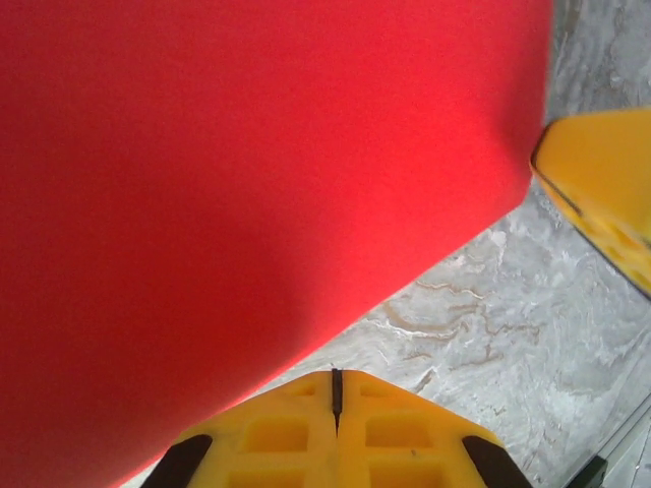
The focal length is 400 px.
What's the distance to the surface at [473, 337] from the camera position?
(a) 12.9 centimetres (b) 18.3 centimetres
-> (b) 18.3 centimetres
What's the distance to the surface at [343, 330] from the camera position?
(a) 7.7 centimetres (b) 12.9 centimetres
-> (b) 12.9 centimetres
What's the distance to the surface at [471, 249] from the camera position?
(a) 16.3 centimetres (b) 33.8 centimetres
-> (a) 16.3 centimetres
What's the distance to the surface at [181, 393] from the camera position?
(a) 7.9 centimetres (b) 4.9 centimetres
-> (a) 7.9 centimetres
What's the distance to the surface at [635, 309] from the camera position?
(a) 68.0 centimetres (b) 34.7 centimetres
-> (b) 34.7 centimetres
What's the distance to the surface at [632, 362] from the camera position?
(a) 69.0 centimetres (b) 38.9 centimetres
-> (b) 38.9 centimetres
